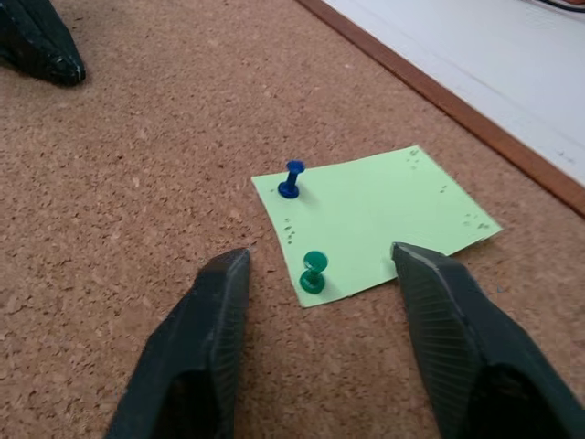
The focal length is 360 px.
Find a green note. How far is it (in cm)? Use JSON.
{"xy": [385, 215], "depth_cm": 13.0}
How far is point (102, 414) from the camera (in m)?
0.079
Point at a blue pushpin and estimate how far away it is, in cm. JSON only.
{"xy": [292, 177], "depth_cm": 12.3}
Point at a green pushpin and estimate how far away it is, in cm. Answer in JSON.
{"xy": [313, 270], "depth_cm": 9.8}
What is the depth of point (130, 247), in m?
0.106
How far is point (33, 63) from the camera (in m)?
0.141
